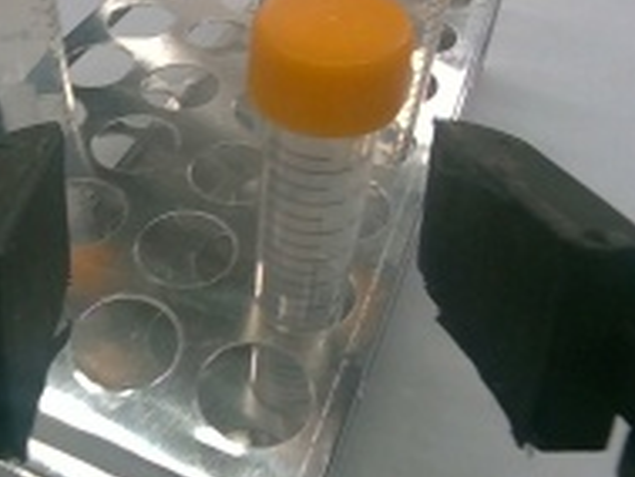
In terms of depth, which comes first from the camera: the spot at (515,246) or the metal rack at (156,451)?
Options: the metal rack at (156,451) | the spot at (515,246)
the spot at (515,246)
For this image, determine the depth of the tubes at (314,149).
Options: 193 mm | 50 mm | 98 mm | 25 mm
98 mm
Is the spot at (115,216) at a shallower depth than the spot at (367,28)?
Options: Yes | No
No
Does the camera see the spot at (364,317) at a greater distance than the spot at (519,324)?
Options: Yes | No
Yes
